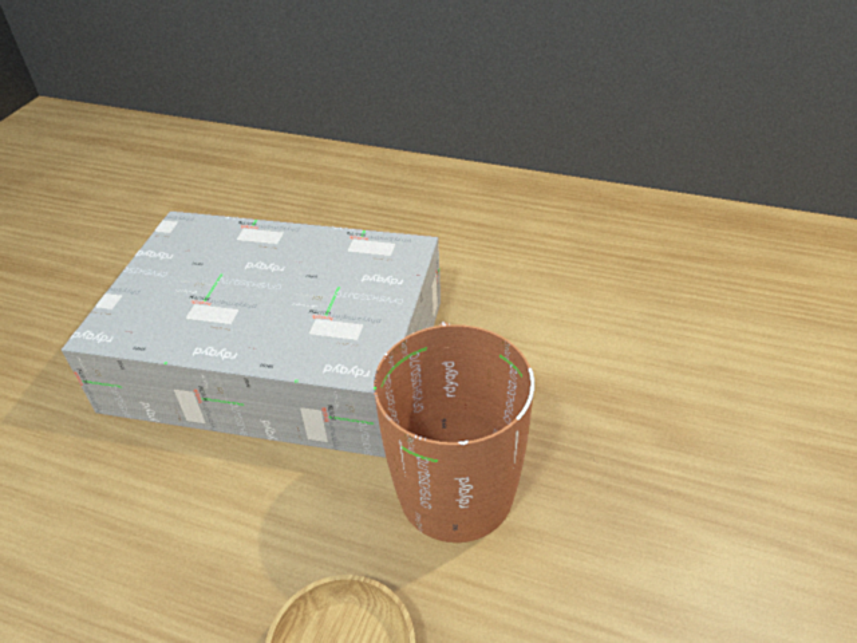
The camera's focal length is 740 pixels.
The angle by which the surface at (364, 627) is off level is 0°.
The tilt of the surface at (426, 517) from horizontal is 84°.
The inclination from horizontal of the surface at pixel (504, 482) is 86°.
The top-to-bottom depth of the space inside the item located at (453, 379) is 0.119 meters.
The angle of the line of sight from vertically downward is 46°.
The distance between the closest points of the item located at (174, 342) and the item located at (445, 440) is 0.007 meters.
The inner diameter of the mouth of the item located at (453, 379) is 0.097 meters.
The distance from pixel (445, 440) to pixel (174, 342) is 0.219 meters.
